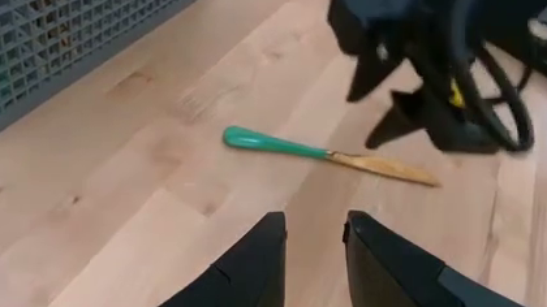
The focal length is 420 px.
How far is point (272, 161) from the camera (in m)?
0.381
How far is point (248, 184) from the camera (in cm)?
35.9
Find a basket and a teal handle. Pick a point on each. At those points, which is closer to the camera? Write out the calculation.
Basket: pixel (24, 7), depth ~ 26.4 cm
Teal handle: pixel (241, 137), depth ~ 37.7 cm
Comparison: 26.4 < 37.7
Closer to the camera: basket
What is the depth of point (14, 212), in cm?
28.5
